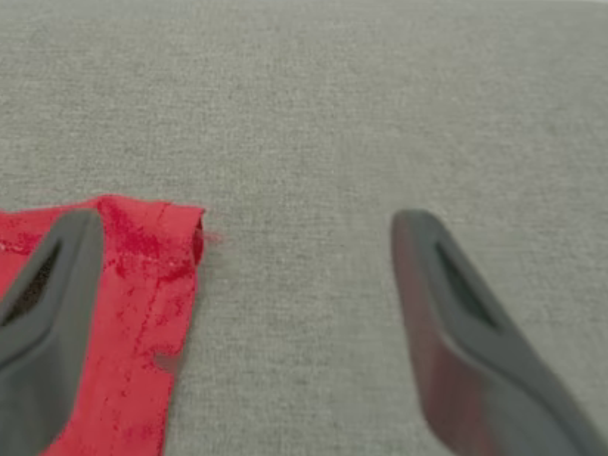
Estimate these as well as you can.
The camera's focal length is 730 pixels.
What's the camera depth reading for pixel (x=582, y=266)?
1) 170 millimetres 2) 262 millimetres
2
What's the z-distance of pixel (x=168, y=279) from the camera?
1) 156 millimetres 2) 339 millimetres 3) 500 millimetres 4) 230 millimetres
4
What distance separates pixel (x=168, y=279) from pixel (x=582, y=266)?
1) 76 millimetres 2) 144 millimetres
2
Okay, pixel (x=484, y=359) versus pixel (x=346, y=424): which one's closer to the camera?
1) pixel (x=346, y=424) 2) pixel (x=484, y=359)
2
At what distance from the camera does pixel (x=22, y=328) appear?
1) 42 millimetres 2) 156 millimetres 3) 81 millimetres 4) 22 millimetres
3
which is deeper pixel (x=179, y=431) or pixel (x=430, y=86)
1) pixel (x=430, y=86) 2) pixel (x=179, y=431)
1
How distant is pixel (x=22, y=328) from pixel (x=346, y=424)?
1) 143 millimetres 2) 66 millimetres
1
